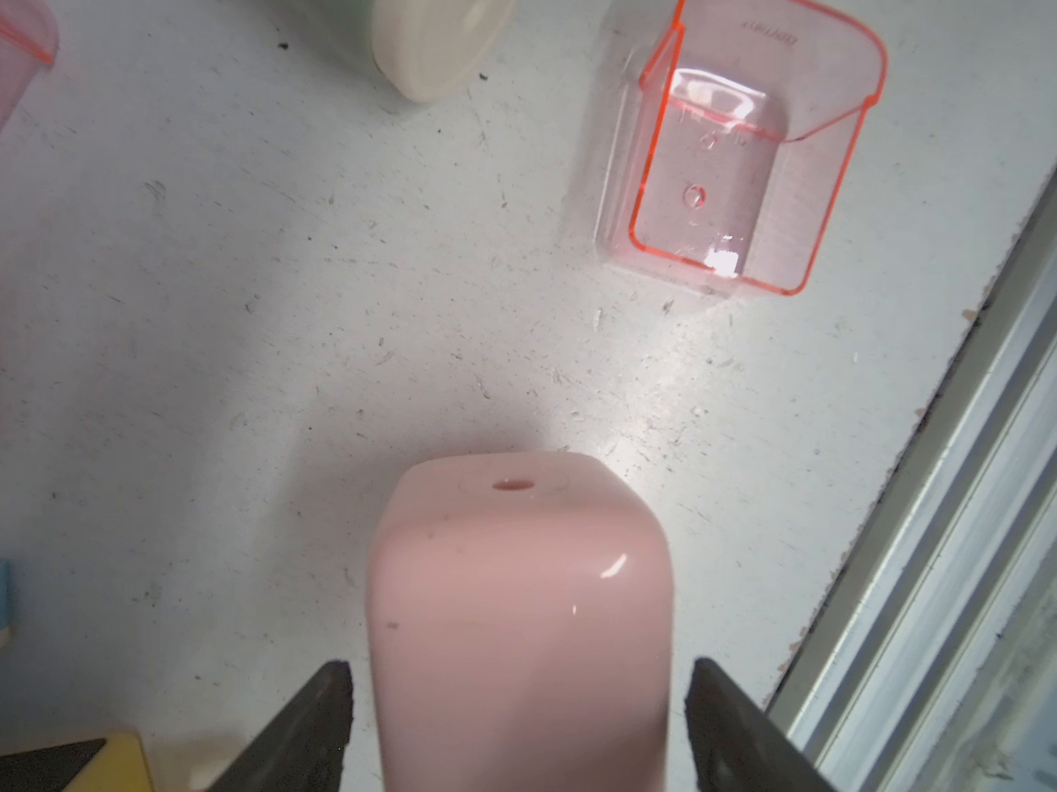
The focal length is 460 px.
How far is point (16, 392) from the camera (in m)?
0.139
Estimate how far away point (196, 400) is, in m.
0.143
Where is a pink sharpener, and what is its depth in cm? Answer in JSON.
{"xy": [518, 595], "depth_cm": 7.8}
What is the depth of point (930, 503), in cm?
16.4
